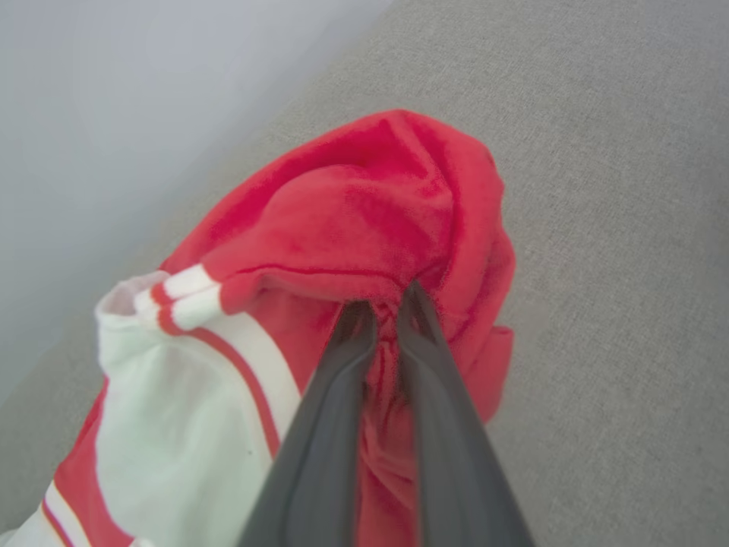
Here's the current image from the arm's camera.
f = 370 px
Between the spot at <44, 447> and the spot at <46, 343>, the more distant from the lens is the spot at <46, 343>.
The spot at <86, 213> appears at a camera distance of 0.41 m.
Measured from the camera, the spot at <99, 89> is 0.35 m away.
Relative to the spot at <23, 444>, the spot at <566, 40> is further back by 0.07 m.
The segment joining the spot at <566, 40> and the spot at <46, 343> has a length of 0.48 m.
